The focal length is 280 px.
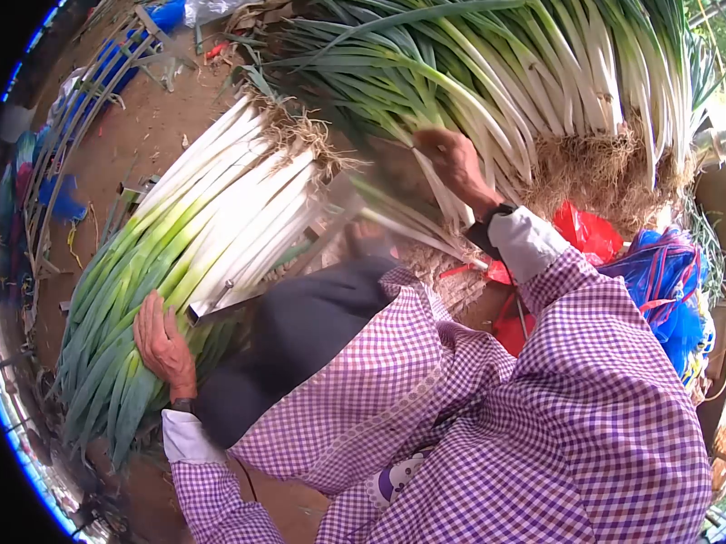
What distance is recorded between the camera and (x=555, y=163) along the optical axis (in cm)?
45.8

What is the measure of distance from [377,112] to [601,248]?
0.751 meters

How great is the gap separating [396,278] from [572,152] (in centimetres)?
44.1

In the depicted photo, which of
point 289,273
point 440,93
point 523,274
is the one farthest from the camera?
point 289,273

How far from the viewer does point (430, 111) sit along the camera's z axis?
0.525 m

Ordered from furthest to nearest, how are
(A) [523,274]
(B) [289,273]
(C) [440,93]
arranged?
(B) [289,273] > (C) [440,93] > (A) [523,274]

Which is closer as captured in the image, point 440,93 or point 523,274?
point 523,274

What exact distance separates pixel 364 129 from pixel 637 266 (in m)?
0.844

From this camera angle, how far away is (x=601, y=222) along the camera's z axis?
1.936ft

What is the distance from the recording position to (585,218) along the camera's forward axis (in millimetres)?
613

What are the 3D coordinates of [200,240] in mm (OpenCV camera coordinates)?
(-259, -46, 386)

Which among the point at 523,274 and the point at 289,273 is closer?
the point at 523,274

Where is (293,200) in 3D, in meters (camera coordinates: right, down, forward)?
(-0.107, -0.107, 0.406)

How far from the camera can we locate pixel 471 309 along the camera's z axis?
2.500 feet

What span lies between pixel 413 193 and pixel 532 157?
1.097 ft

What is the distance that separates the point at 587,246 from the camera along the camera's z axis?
0.597 m

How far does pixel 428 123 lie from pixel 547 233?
40.9cm

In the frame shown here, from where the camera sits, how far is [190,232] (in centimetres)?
39.1

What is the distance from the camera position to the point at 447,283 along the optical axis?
755mm

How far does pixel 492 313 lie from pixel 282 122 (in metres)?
0.738

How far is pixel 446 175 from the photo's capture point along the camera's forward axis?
14.18 inches

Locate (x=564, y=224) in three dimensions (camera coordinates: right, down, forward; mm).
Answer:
(528, -125, 590)
